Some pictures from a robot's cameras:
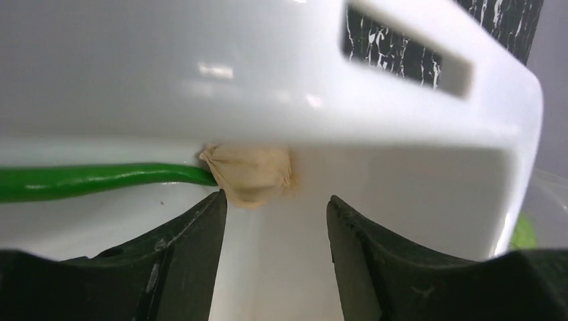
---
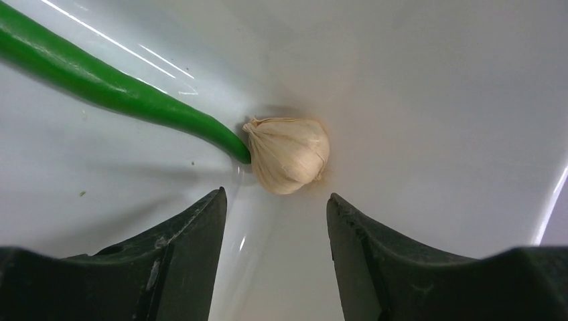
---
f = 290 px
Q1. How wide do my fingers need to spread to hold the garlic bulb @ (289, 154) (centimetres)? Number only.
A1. 4.6

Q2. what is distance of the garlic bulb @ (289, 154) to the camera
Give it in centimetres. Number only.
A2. 15.6

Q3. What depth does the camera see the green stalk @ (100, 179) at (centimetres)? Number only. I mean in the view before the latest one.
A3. 13.9

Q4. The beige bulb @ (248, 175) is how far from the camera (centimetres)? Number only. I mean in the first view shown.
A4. 15.9

